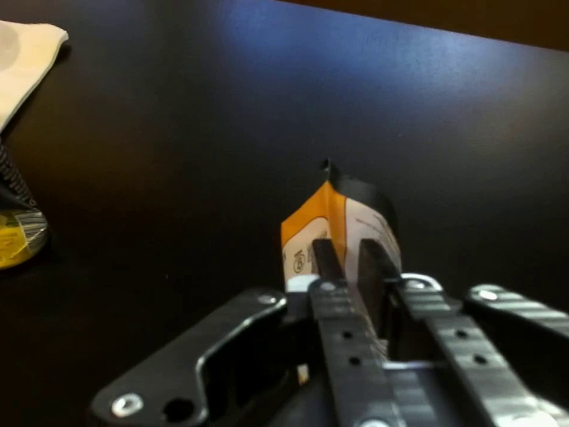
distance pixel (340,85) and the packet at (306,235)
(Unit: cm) I get 29.2 cm.
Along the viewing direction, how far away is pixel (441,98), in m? Looks like 0.432 m.
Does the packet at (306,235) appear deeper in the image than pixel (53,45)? no
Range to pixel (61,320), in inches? Somewhere near 10.6 in.
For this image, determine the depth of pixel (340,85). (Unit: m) The camera is 0.433 m from pixel (340,85).
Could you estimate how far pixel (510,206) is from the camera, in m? Roughly 0.354 m.
